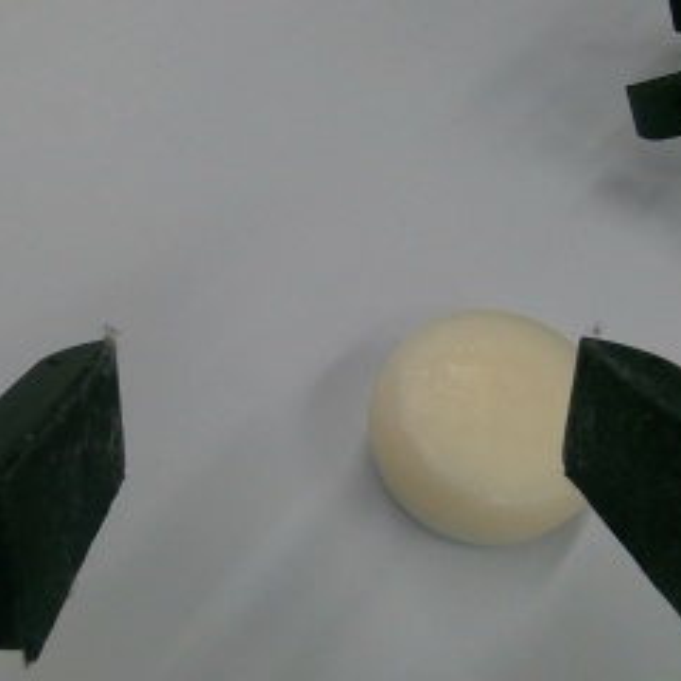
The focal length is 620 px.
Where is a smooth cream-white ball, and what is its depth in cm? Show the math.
Position in the image: (469, 392)
Opposite edges: (467, 314), (480, 543)
Size in the image = sqrt((480 - 467)^2 + (543 - 314)^2) = 229 px
True size ≈ 6.5 cm
Depth = focal length * true size / size in the image = 620 * 6.5 / 229 = 17.6 cm
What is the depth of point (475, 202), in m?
0.258
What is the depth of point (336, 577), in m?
0.174
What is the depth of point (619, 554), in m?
0.176
